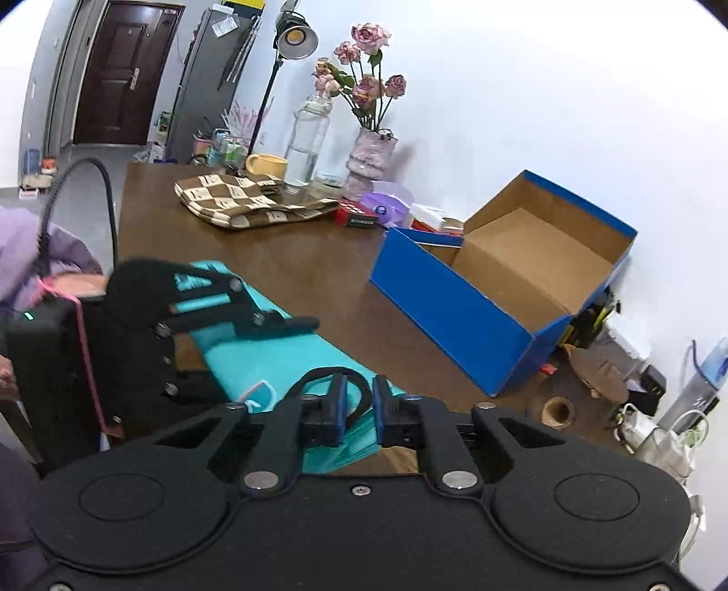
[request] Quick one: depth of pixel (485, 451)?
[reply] 74 millimeters
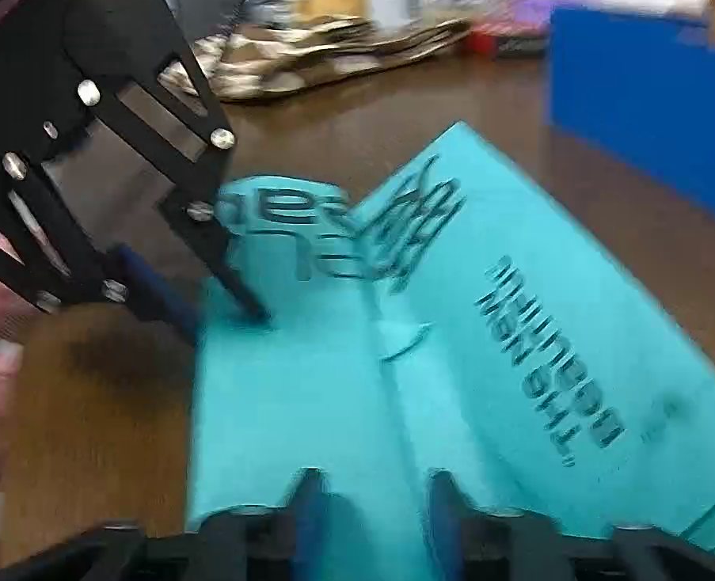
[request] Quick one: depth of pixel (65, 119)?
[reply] 194 millimeters
